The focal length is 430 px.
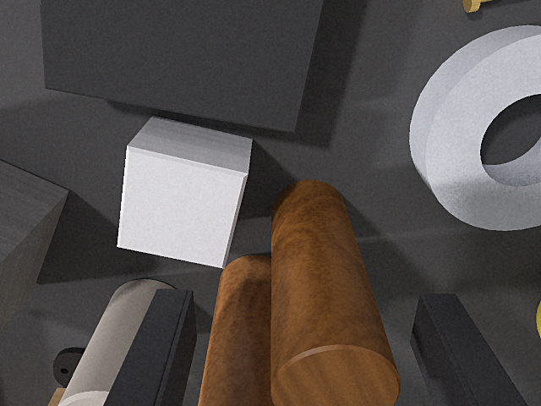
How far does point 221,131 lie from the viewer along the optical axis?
0.158 metres

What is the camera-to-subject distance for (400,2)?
13.8 centimetres

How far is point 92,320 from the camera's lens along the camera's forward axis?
0.202m

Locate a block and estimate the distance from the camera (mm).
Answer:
[183,191], 132 mm

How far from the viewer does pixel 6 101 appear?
0.503ft

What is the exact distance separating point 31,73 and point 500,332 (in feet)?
0.748

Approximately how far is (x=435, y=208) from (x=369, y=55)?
68mm

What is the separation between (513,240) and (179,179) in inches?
5.55

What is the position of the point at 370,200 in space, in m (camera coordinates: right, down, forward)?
(0.040, -0.001, 0.171)

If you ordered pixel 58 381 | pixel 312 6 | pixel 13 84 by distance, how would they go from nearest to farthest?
pixel 312 6 → pixel 13 84 → pixel 58 381

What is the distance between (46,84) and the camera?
0.128m

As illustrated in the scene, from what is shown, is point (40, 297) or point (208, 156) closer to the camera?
point (208, 156)

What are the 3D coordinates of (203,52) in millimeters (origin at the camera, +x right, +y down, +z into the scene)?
(-19, -43, 123)

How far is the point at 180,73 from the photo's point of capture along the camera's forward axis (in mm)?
126

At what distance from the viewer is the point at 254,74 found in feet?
0.413

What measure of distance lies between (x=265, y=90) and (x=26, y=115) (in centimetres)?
9.1

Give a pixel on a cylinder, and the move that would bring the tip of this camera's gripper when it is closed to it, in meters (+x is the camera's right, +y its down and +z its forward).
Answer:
(240, 337), offset (-0.020, 0.010, 0.013)

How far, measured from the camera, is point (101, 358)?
150mm

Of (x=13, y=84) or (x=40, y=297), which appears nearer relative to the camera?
(x=13, y=84)
